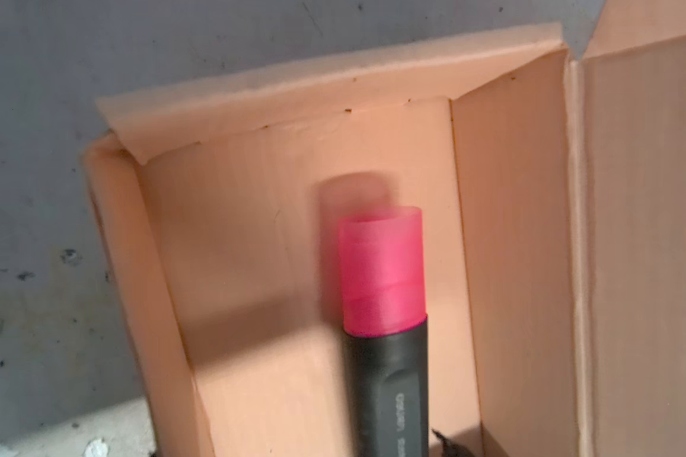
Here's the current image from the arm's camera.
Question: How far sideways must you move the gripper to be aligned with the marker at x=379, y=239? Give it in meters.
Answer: 0.019 meters right.

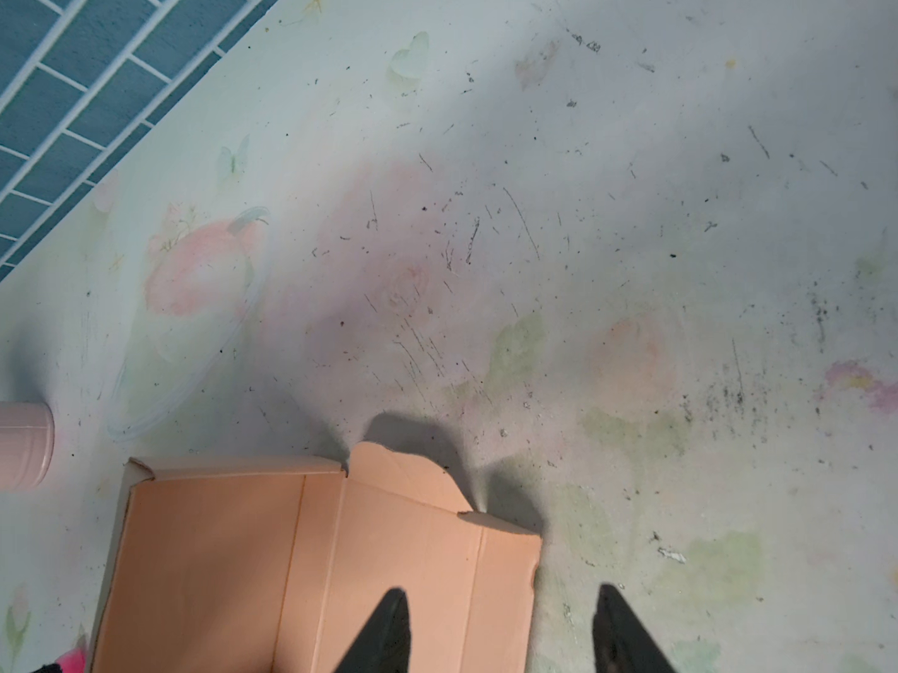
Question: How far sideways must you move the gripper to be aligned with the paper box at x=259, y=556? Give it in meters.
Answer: 0.147 meters left.

